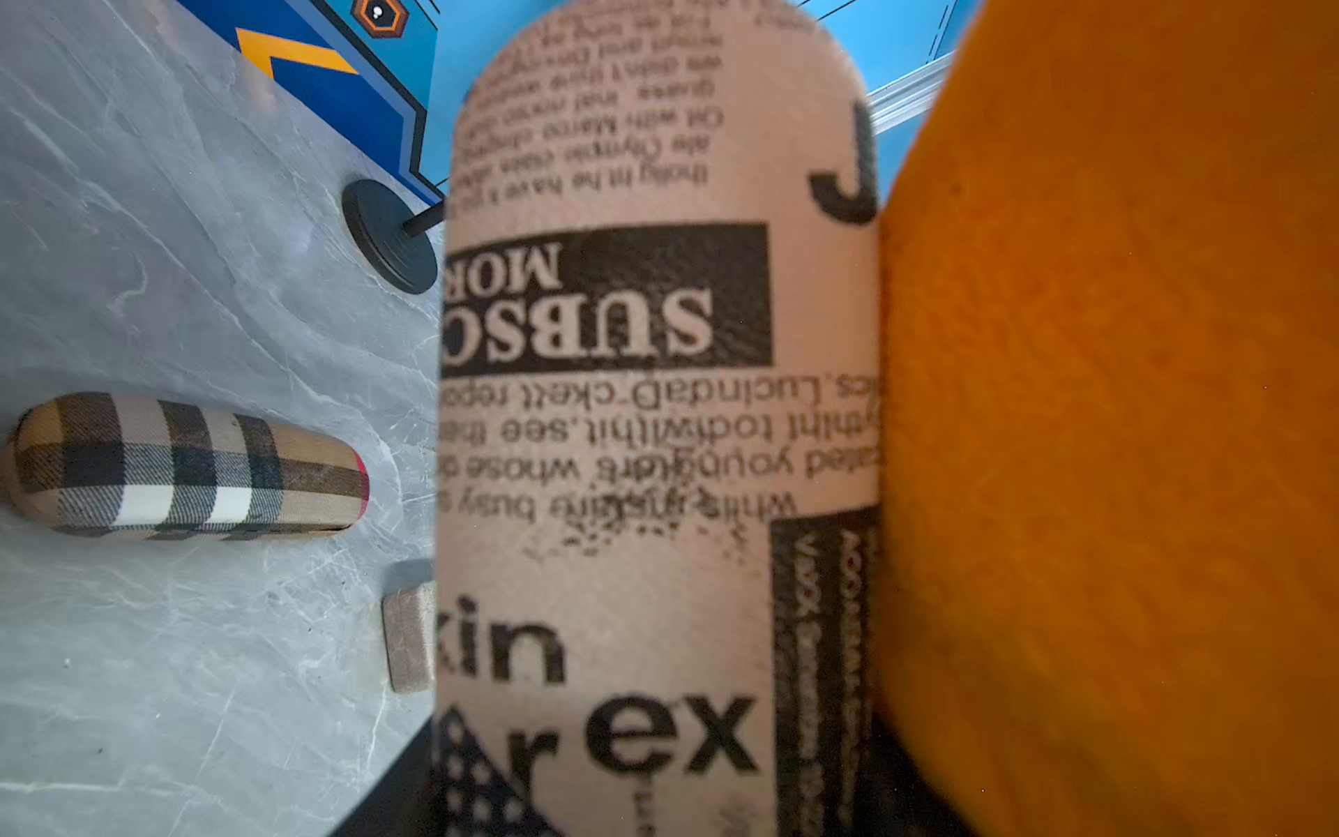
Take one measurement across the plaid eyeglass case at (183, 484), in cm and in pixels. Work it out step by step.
Physical size: about 6.2 cm
Opposite edges: (181, 539), (188, 404)
Apparent size = sqrt((188 - 181)^2 + (539 - 404)^2) = 135 px
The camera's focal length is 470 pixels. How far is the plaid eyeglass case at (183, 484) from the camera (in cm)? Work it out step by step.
Distance from the camera = focal length * physical size / apparent size = 470 * 6.2 / 135 = 21.6 cm
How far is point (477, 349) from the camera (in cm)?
6.2
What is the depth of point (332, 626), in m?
0.298
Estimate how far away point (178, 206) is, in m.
0.298
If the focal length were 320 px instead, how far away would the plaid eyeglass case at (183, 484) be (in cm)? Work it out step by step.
Distance from the camera = focal length * physical size / apparent size = 320 * 6.2 / 135 = 14.7 cm
